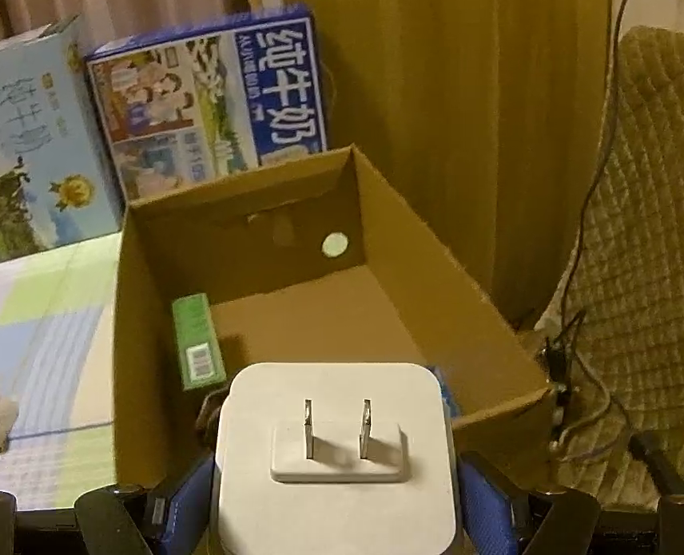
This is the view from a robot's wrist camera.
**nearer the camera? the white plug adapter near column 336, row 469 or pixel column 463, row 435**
the white plug adapter near column 336, row 469

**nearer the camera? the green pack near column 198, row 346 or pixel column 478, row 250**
the green pack near column 198, row 346

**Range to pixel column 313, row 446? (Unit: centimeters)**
The depth is 12.0 cm.

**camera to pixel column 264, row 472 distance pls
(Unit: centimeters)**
Somewhere near 12.0 cm.

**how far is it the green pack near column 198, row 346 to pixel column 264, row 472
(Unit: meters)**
Best guess: 0.336 m.

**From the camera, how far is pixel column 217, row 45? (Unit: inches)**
I'd estimate 25.8 in.

